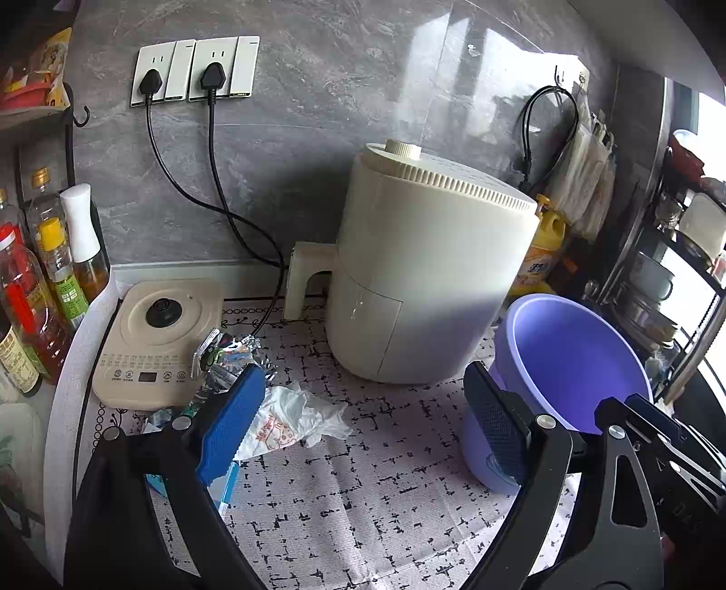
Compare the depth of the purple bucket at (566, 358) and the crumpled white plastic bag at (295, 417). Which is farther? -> The purple bucket.
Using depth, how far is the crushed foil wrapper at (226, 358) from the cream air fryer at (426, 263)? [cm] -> 22 cm.
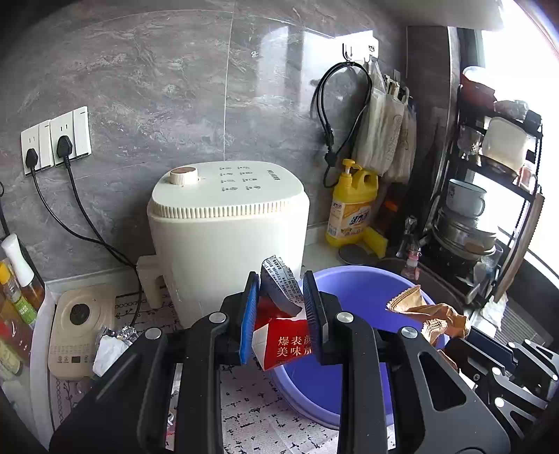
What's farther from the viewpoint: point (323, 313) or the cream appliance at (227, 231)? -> The cream appliance at (227, 231).
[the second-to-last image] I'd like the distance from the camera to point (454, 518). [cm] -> 20 cm.
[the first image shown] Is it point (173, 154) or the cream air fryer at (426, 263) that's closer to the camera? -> The cream air fryer at (426, 263).
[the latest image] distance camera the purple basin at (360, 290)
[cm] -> 26 cm.
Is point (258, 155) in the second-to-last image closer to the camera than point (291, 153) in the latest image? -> Yep.
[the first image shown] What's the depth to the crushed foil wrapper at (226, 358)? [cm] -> 26 cm.
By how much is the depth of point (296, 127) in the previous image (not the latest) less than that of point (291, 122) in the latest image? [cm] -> 10 cm.
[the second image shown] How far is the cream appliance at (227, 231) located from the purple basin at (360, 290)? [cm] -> 19 cm.
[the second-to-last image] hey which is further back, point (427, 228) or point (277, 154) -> Point (277, 154).
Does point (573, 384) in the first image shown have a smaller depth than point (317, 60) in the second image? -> Yep.
